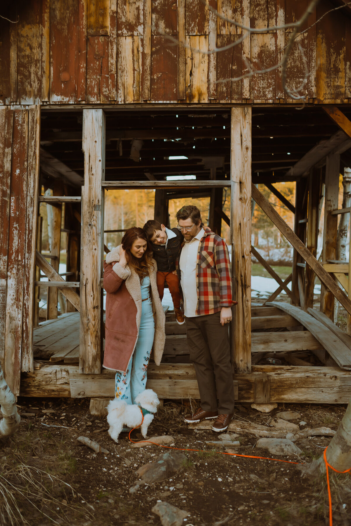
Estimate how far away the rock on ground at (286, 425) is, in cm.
413.7
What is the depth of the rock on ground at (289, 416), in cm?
438.3
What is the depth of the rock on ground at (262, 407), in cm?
449.6
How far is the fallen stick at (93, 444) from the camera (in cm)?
363.1
